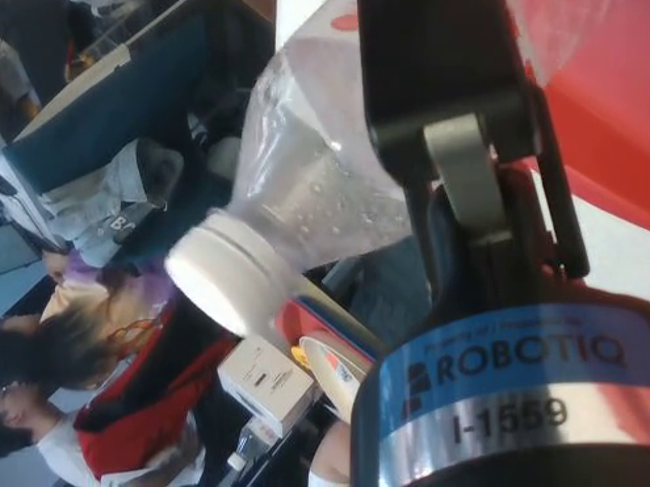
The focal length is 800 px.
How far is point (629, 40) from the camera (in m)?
0.369
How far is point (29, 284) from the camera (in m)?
5.641
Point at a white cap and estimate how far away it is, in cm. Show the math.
Pixel: (225, 267)
Edge pixels: (189, 231), (274, 316)
Span in pixels = √((274 − 189)² + (316 − 231)²) = 120 px
Real span ≈ 3.1 cm
Distance = focal length × real span ÷ span in pixels = 800 × 3.1 ÷ 120 = 20.7 cm
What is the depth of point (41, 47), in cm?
230.2
